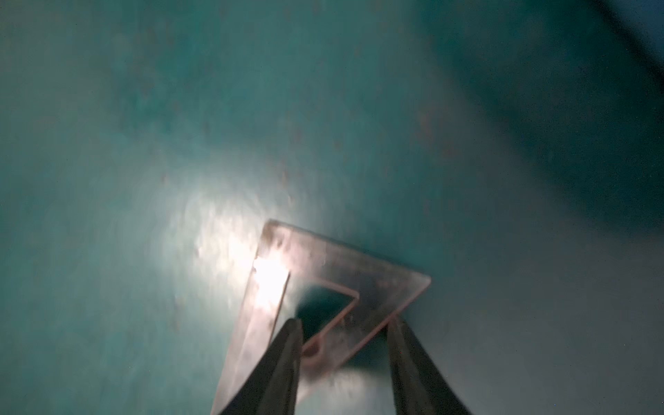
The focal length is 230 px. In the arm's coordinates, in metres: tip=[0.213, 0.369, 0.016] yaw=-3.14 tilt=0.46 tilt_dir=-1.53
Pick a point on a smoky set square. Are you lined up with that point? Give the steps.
Smoky set square: pixel (341, 266)
Where the gripper would land: (338, 327)
Error right in the image ~ 0.000 m
Error up in the image ~ 0.026 m
Image right, in the arm's axes = (cos(yaw), sin(yaw)) = (cos(-3.14), sin(-3.14)) = (-1.000, -0.002)
Image up, in the arm's axes = (-sin(yaw), cos(yaw)) = (0.002, -1.000)
Move = error right * image right + error up * image up = 0.000 * (-1.000, -0.002) + 0.026 * (0.002, -1.000) = (0.000, -0.026) m
New position = tip + move = (0.213, 0.369) + (0.000, -0.026) = (0.213, 0.343) m
Length of the move = sqrt(0.000**2 + (-0.026)**2) = 0.026 m
Lined up (within 0.02 m)? 0.026 >= 0.02, so no
